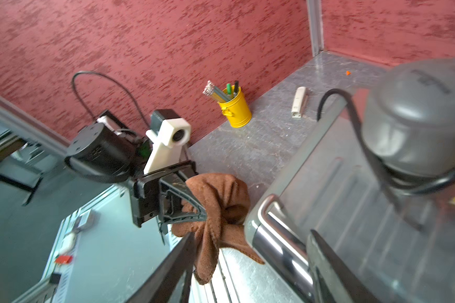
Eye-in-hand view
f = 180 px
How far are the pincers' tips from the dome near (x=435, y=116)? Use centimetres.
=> 12.8
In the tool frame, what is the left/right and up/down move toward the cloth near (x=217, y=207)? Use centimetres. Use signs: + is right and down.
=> -3.7, 7.1
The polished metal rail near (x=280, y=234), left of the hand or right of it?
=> right
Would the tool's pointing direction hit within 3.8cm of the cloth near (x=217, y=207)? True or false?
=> false
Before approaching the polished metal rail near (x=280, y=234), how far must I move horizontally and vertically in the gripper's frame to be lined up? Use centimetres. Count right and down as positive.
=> 2.2, 2.3
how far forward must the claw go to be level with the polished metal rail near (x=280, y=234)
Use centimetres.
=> 2.3
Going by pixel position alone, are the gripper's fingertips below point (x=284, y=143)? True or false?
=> true
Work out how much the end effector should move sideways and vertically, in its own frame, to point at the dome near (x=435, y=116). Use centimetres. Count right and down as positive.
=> 11.0, -5.4
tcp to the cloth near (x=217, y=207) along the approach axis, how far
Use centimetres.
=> 9.4
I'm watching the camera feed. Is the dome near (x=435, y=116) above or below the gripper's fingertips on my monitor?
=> above
